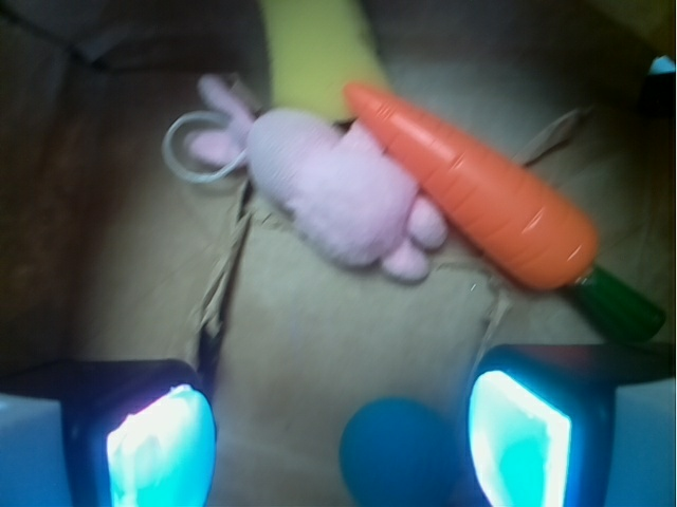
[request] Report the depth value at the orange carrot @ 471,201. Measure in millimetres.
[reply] About 107 mm from the camera.
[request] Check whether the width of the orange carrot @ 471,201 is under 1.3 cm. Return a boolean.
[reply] False
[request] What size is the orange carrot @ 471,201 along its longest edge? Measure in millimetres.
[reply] Maybe 95 mm.
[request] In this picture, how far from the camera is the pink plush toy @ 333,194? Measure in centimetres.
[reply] That's 11.2 cm.
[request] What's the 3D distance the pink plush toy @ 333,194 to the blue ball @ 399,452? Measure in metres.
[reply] Best guess: 0.086 m.
